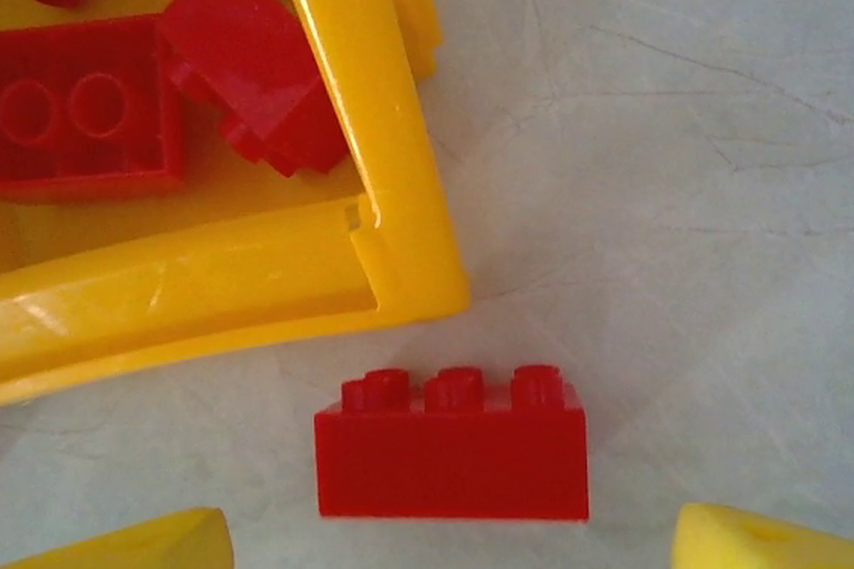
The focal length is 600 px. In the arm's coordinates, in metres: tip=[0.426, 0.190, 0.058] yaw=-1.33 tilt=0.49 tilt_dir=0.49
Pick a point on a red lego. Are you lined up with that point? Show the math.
Red lego: at (452, 448)
Going straight down, the gripper lands at: (457, 517)
Gap right in the picture ≈ 0.000 m
Gap up in the picture ≈ 0.012 m
Picture right, in the arm's axes = (cos(yaw), sin(yaw)) = (cos(-1.33), sin(-1.33)) = (0.238, -0.971)
Picture up, in the arm's axes = (-sin(yaw), cos(yaw)) = (0.971, 0.238)
Move = gap right × picture right + gap up × picture up = 0.000 × (0.238, -0.971) + 0.012 × (0.971, 0.238) = (0.012, 0.003) m
New position = tip + move = (0.426, 0.190) + (0.012, 0.003) = (0.438, 0.193) m
Length of the move = √(0.012² + 0.003²) = 0.012 m
Lined up (within 0.02 m)? 0.012 < 0.02, so yes
